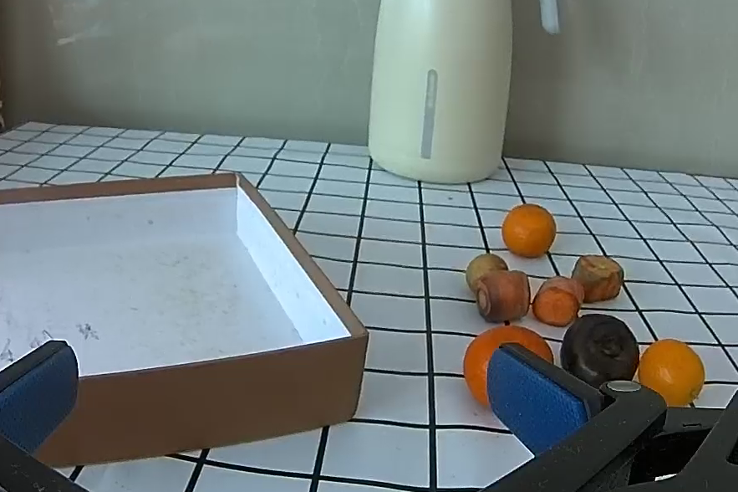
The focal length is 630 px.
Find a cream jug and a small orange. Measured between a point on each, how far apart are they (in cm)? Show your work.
Cream jug: at (445, 12), depth ≈ 51.2 cm
Small orange: at (528, 228), depth ≈ 41.1 cm
Difference in the image plane ≈ 18.3 cm
Depth difference = 51.2 - 41.1 = 10.1 cm
Distance = √(difference in the image plane² + depth difference²) = √(18.3² + 10.1²) = 20.9 cm
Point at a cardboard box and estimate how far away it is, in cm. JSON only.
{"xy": [203, 326], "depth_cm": 33.0}
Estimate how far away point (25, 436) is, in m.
0.105
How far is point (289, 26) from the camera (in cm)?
67.6
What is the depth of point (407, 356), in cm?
31.1
